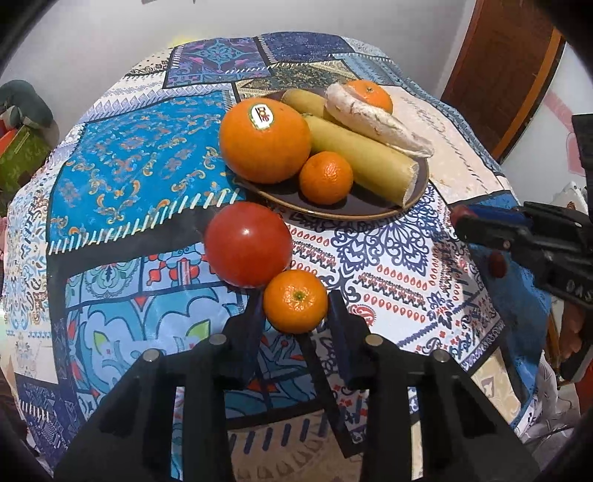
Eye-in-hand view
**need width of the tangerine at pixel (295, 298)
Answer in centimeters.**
3.2

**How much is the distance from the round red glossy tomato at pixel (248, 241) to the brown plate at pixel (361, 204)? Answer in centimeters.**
9.7

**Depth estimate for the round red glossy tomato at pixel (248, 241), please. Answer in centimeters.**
10.8

